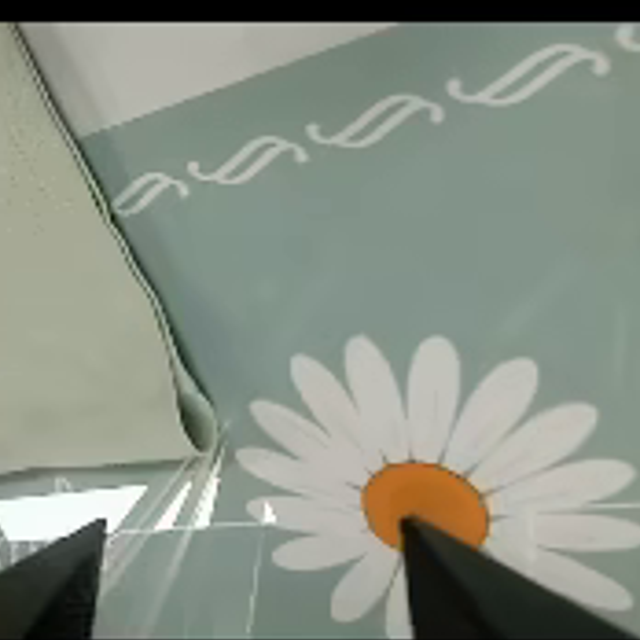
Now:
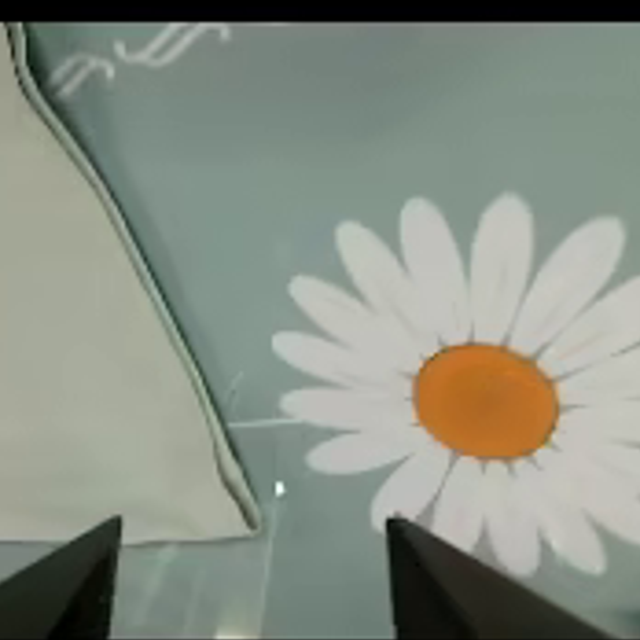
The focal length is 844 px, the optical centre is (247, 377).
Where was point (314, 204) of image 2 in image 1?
[270, 340]
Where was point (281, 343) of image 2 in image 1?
[248, 457]
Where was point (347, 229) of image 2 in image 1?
[300, 361]
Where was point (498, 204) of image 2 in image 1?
[429, 342]
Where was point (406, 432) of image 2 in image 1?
[358, 536]
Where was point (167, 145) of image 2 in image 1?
[141, 287]
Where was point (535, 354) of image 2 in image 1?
[466, 472]
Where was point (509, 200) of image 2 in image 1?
[439, 340]
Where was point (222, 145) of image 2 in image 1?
[189, 288]
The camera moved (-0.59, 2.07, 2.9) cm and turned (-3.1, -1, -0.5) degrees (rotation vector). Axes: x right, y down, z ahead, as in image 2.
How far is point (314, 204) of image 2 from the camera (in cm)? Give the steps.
In image 1: (270, 340)
Lens distortion: small
With the camera's turn undone = (270, 340) rotated by (3.1, 1, 0.5) degrees = (285, 294)
Shift in y = 294 − 204 = 90 px
Pixels from centre = 294 − 377 = -83 px
Depth = (focal length × move down − pixels from centre × move ahead) ÷ shift = (844 × 2.07 − (-83) × 2.9) ÷ 90 = (1747.08 − (-240.7)) ÷ 90 = 1987.78 ÷ 90 = 22.1 cm
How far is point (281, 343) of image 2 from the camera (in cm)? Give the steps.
In image 1: (248, 457)
Lens distortion: small
With the camera's turn undone = (248, 457) rotated by (3.1, 1, 0.5) degrees = (262, 411)
Shift in y = 411 − 343 = 68 px
Pixels from centre = 411 − 377 = 34 px
Depth = (focal length × move down − pixels from centre × move ahead) ÷ shift = (844 × 2.07 − 34 × 2.9) ÷ 68 = (1747.08 − 98.6) ÷ 68 = 1648.48 ÷ 68 = 24.2 cm
